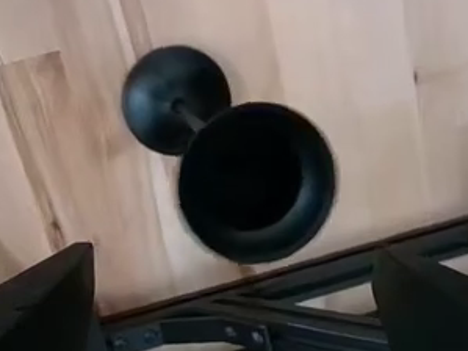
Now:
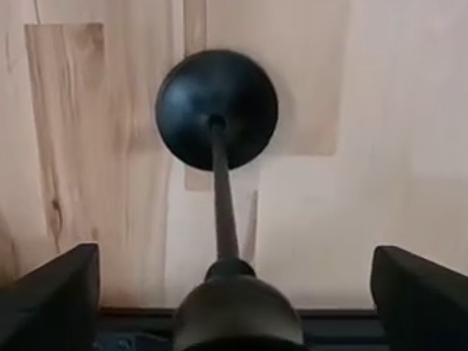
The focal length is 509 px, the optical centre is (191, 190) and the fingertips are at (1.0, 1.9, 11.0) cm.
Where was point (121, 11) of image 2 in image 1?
[72, 36]
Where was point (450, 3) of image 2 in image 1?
out of view
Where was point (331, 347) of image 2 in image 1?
[333, 287]
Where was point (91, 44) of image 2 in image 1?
[52, 71]
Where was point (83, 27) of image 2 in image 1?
[42, 57]
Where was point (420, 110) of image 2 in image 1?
[347, 54]
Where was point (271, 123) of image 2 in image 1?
[226, 95]
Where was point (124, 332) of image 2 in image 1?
[146, 324]
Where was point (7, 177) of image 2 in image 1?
[3, 210]
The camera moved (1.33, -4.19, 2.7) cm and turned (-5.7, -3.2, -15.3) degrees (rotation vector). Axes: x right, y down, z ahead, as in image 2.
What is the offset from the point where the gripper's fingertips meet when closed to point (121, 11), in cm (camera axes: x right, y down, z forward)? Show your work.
Match in image 1: (72, 36)
Lens distortion: small
With the camera's turn undone = (72, 36) rotated by (5.7, 3.2, 15.3) degrees = (150, -42)
Disparity in y = -42 - 11 = -53 px
Pixels from centre = -42 - 190 = -232 px
Depth = (focal length * move down - pixels from centre * move ahead) / disparity = (509 * (-4.19) - (-232) * 2.7) / (-53) = (-2132.71 - (-626.4)) / (-53) = -1506.31 / (-53) = 28.4 cm
Right of the camera = (x - centre x) * depth / focal length = (121 - 191) * 28.4 / 509 = -3.9 cm
Down from the camera = (y - centre y) * depth / focal length = (11 - 190) * 28.4 / 509 = -10.0 cm
Offset = (right, down, depth) - fingertips = (-3.9, -10.0, 28.4) - (1.0, 1.9, 11.0) = (-4.9, -11.9, 17.4) cm
Would the fingertips close on that exact spot? no
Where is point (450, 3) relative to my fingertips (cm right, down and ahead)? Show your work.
Match in image 1: out of view, so can't triangulate
Depth: about 27.0 cm
Right of the camera: about 13.9 cm
Down from the camera: about -10.0 cm
Offset = (right, down, depth) - fingertips = (13.9, -10.0, 27.0) - (1.0, 1.9, 11.0) = (12.9, -11.9, 16.0) cm
Would the fingertips close on that exact spot? no
